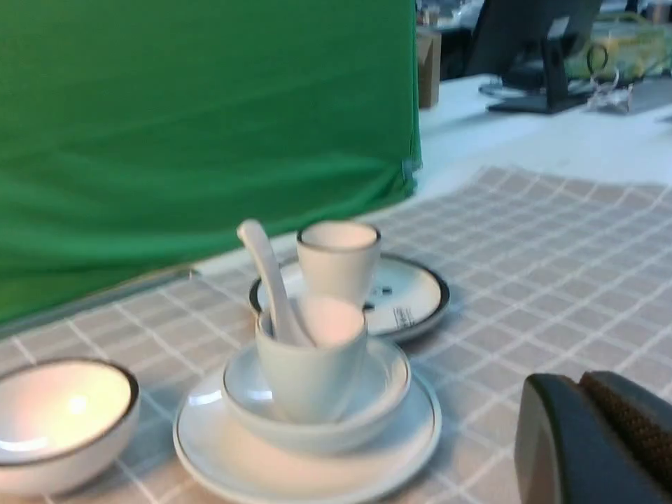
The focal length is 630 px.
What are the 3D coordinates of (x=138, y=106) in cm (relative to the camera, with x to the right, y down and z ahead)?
(-20.2, -14.9, 64.5)

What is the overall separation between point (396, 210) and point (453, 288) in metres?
0.26

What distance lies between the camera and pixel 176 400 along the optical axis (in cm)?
48.9

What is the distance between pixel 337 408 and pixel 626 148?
0.99 meters

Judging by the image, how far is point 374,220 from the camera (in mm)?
878

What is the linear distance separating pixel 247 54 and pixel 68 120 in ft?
0.70

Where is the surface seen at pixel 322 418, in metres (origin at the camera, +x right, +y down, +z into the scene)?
(-0.009, 0.111, 0.421)

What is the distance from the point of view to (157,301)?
0.65 metres

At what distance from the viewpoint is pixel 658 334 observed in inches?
22.56

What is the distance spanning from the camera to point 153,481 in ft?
1.33

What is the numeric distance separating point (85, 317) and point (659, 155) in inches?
39.47

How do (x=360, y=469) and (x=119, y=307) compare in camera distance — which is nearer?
(x=360, y=469)

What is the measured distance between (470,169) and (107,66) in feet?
2.21

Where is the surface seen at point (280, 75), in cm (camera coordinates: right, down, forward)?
(-6.6, -20.8, 75.0)

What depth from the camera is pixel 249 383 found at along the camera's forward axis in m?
0.45

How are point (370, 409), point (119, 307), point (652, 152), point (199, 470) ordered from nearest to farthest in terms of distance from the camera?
1. point (199, 470)
2. point (370, 409)
3. point (119, 307)
4. point (652, 152)

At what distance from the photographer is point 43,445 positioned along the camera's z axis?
405mm

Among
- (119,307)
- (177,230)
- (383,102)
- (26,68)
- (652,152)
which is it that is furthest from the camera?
(652,152)

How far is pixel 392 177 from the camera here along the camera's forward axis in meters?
0.92

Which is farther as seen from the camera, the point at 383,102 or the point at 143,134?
the point at 383,102

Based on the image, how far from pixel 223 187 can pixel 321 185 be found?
151 millimetres

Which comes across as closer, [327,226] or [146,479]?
[146,479]

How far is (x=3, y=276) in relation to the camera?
0.60 m
